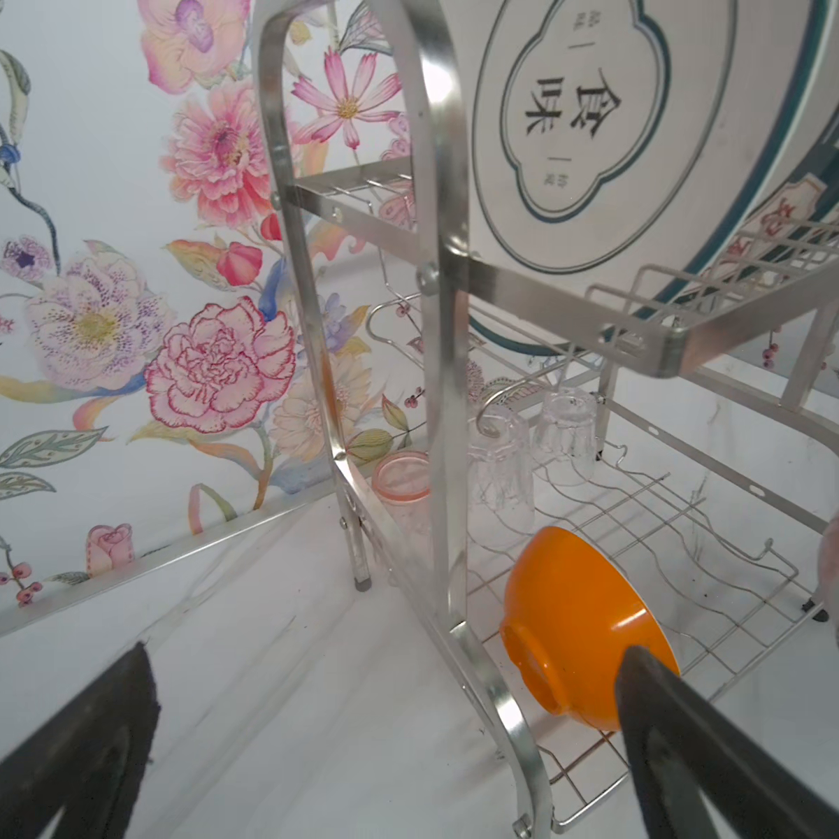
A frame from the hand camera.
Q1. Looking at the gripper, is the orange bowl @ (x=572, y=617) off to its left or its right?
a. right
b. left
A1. a

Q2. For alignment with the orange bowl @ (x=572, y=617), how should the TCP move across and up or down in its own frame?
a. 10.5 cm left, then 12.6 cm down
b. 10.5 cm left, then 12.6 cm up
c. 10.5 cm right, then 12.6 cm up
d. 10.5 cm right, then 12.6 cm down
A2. d

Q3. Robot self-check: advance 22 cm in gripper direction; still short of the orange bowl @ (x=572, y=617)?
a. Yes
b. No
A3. b

